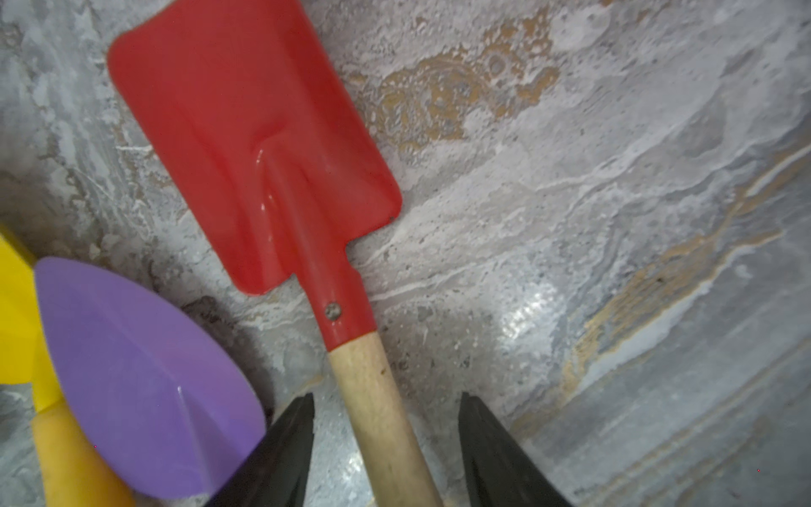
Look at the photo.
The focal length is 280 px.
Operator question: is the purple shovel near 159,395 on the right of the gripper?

No

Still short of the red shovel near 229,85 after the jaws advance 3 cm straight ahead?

Yes

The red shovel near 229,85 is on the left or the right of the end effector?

Left, that's it.

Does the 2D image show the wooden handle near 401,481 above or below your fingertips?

In the 2D image, the wooden handle near 401,481 is below the fingertips.

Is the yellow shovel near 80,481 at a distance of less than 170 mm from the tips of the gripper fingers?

Yes

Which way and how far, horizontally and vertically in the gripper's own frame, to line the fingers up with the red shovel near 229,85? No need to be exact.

The gripper should go 5 cm left and 9 cm up.

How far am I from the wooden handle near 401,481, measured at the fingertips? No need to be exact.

roughly 2 cm

